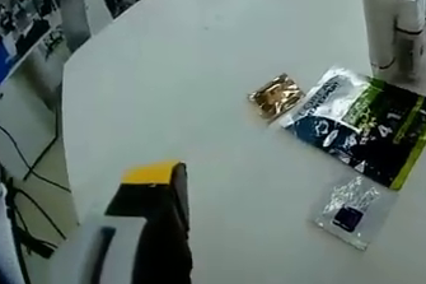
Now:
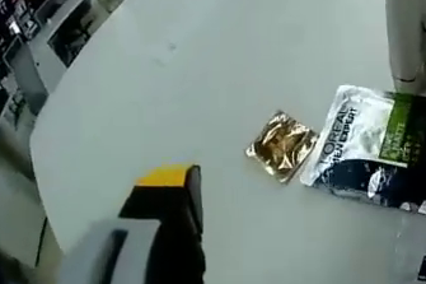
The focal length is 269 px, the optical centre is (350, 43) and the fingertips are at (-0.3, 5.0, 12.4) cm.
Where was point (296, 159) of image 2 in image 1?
[282, 108]
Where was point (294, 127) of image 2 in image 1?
[289, 86]
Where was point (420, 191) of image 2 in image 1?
[364, 154]
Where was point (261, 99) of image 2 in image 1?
[273, 64]
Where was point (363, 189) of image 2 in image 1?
[321, 139]
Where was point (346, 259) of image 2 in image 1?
[289, 187]
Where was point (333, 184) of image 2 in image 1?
[302, 130]
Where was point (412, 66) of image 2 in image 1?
[385, 57]
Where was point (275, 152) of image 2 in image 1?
[269, 100]
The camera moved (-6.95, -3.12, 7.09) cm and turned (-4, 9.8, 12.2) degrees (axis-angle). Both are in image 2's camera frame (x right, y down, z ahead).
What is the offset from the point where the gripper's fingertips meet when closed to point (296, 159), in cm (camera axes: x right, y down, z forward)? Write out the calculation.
Same point in image 1: (282, 108)
Lens distortion: large, but it has little effect on this depth
Without the rotation = (282, 108) rotated by (4, -9.8, -12.2) degrees = (247, 110)
Disparity in x = 247 - 296 = -49 px
Pixels from centre = 247 - 350 = -103 px
Depth = (focal length · move right - pixels from centre · move ahead) / disparity = (269 · (-6.95) - (-103) · 7.09) / (-49) = (-1869.55 - (-730.27)) / (-49) = -1139.28 / (-49) = 23.3 cm
Right of the camera ≈ -5.1 cm
Down from the camera ≈ 10.9 cm
Offset = (right, down, depth) - fingertips = (-5.1, 10.9, 23.3) - (-0.3, 5.0, 12.4) = (-4.8, 5.9, 10.9) cm
Would the fingertips close on that exact spot? no
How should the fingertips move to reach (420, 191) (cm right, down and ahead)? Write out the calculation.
Same point in image 1: (364, 154)
Lens distortion: too large to triangulate
Depth by eye ≈ 19.8 cm
Right of the camera ≈ 5.9 cm
Down from the camera ≈ 12.6 cm
Offset = (right, down, depth) - fingertips = (5.9, 12.6, 19.8) - (-0.3, 5.0, 12.4) = (6.2, 7.6, 7.4) cm
Would the fingertips close on that exact spot? no
